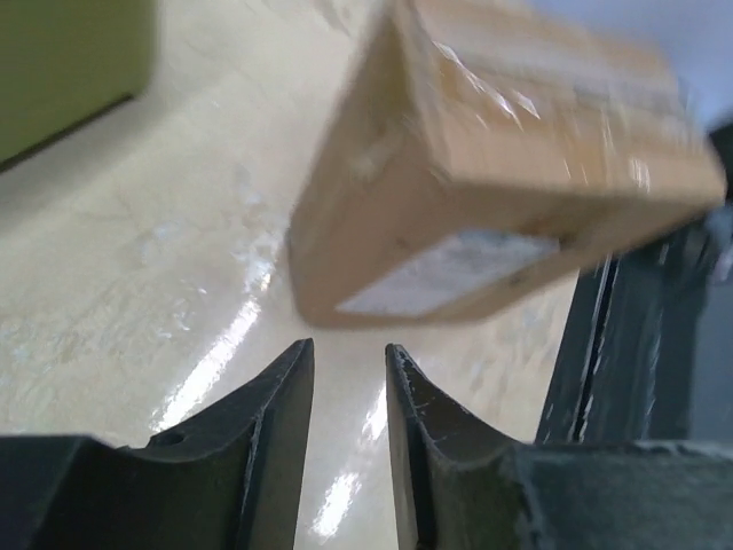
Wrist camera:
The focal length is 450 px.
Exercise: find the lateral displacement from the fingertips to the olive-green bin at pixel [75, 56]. 0.182 m left.
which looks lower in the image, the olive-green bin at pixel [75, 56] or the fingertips The fingertips.
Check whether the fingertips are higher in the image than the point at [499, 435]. Yes.
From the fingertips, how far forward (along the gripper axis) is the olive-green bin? Approx. 0.215 m.
